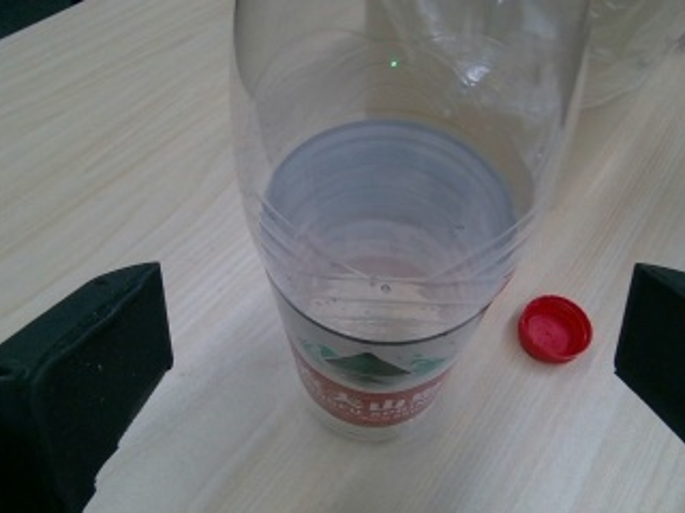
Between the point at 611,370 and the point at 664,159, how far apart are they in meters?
0.162

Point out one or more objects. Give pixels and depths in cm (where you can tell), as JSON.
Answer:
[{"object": "bottle", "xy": [397, 225]}, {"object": "cap", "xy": [555, 328], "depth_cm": 23.0}]

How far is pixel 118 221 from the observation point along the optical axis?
10.72 inches

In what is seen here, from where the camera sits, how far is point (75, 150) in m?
0.304

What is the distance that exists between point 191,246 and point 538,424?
199 millimetres

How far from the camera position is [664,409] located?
0.266 feet

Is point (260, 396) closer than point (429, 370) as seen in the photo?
No

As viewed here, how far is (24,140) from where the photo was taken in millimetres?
310

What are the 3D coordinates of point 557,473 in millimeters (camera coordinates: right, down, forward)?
(92, 93, 195)

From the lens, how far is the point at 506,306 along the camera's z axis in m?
0.239

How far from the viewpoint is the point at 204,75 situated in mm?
346

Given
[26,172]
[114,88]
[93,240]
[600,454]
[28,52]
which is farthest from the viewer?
[28,52]

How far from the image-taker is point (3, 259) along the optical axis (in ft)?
0.846

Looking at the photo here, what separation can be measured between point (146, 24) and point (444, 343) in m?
0.397

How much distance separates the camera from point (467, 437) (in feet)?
0.669

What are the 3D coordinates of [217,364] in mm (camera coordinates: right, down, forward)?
(-60, 52, 224)

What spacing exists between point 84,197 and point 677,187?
0.364 m

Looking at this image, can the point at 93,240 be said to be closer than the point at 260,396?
No
